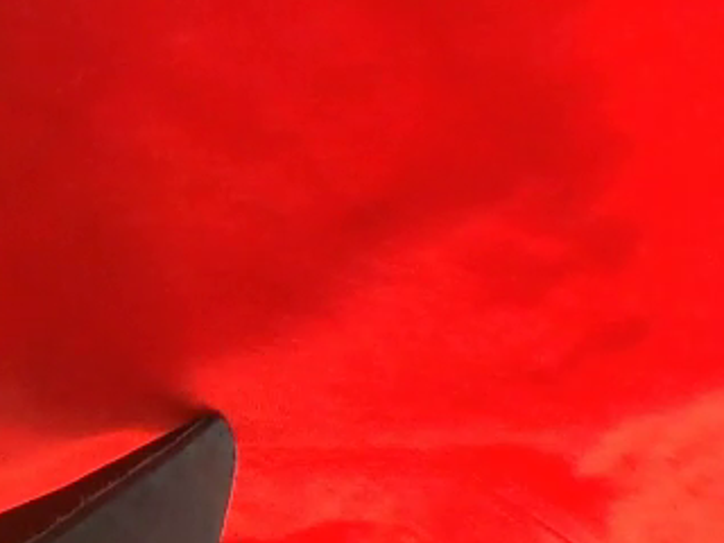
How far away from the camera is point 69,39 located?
0.421 ft

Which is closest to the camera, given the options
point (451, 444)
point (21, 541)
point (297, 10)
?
point (21, 541)

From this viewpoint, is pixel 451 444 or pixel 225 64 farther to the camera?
pixel 451 444

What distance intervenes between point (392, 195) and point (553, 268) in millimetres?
35

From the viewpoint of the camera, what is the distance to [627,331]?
0.172m

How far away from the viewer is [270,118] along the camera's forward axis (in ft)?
0.457

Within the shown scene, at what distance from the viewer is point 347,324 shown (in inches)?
6.10

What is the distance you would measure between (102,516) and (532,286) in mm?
87

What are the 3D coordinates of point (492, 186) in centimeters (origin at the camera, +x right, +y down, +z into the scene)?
(2.2, -1.4, 15.1)

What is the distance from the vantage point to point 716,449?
0.197m

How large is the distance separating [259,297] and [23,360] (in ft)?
0.130

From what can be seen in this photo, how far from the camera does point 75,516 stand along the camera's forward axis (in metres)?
0.103

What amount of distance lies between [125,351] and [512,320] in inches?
2.67

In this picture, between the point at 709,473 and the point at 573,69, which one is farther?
the point at 709,473

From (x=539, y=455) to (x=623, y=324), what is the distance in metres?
0.034

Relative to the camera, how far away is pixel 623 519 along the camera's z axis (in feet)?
0.679

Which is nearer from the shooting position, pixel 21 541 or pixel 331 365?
pixel 21 541

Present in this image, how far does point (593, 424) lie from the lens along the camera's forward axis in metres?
0.179

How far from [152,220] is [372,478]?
2.73 inches

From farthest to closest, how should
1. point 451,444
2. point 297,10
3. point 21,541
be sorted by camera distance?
point 451,444, point 297,10, point 21,541

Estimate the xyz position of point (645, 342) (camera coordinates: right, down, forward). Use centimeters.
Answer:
(5.7, 1.5, 17.4)

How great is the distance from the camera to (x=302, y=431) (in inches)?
6.50

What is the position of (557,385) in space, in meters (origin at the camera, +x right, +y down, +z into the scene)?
(0.039, 0.023, 0.173)
